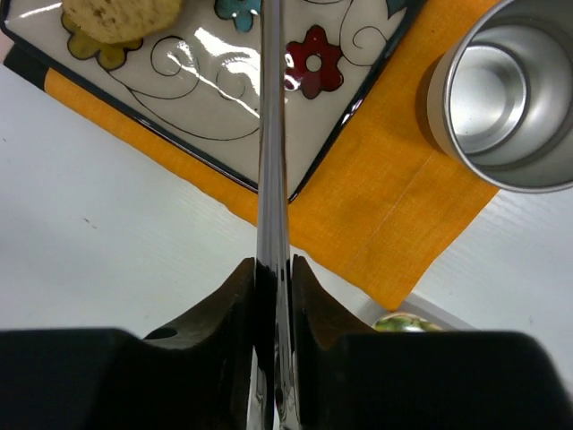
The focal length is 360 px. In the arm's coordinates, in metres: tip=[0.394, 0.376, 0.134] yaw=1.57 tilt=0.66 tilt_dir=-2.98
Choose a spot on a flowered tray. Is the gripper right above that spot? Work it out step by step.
Flowered tray: at (185, 81)
Going straight down, the gripper lands at: (297, 217)
Offset right in the picture ≈ -0.067 m
Offset up in the picture ≈ 0.086 m
Picture right, in the arm's axes = (cos(yaw), sin(yaw)) = (cos(1.57), sin(1.57)) = (0.001, 1.000)
Picture up, in the arm's axes = (-sin(yaw), cos(yaw)) = (-1.000, 0.001)
Move = offset right · picture right + offset up · picture up = -0.067 · (0.001, 1.000) + 0.086 · (-1.000, 0.001) = (-0.086, -0.067) m
Goal = tip + move = (0.394, 0.376) + (-0.086, -0.067) = (0.308, 0.309) m
Distance to move = √((-0.086)² + (-0.067)²) = 0.109 m
Lined up (within 0.02 m)? 0.109 ≥ 0.02, so no
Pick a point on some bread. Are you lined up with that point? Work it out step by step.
Bread: at (110, 21)
Going straight down, the gripper lands at: (297, 217)
Offset right in the picture ≈ -0.099 m
Offset up in the picture ≈ 0.115 m
Picture right, in the arm's axes = (cos(yaw), sin(yaw)) = (cos(1.57), sin(1.57)) = (0.001, 1.000)
Picture up, in the arm's axes = (-sin(yaw), cos(yaw)) = (-1.000, 0.001)
Move = offset right · picture right + offset up · picture up = -0.099 · (0.001, 1.000) + 0.115 · (-1.000, 0.001) = (-0.115, -0.099) m
Goal = tip + move = (0.394, 0.376) + (-0.115, -0.099) = (0.279, 0.277) m
Distance to move = √((-0.115)² + (-0.099)²) = 0.152 m
Lined up (within 0.02 m)? 0.152 ≥ 0.02, so no
